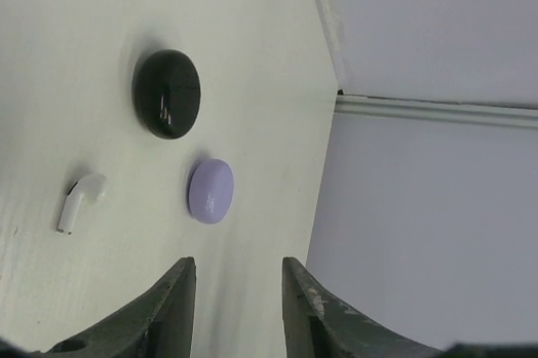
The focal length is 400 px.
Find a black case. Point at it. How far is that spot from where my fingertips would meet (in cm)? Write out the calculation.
Where the fingertips would meet: at (237, 263), depth ≈ 14.9 cm
Black case: at (167, 93), depth ≈ 21.0 cm
Ahead = object depth - fingertip depth = 21.0 - 14.9 = 6.1 cm
Right of the fingertips ≈ -3.7 cm
Down from the fingertips ≈ -8.1 cm
Distance = √(ahead² + right² + down²) = √(6.1² + (-3.7)² + (-8.1)²) = 10.8 cm
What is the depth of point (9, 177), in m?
0.15
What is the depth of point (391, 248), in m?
0.81
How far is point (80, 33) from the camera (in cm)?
17.3
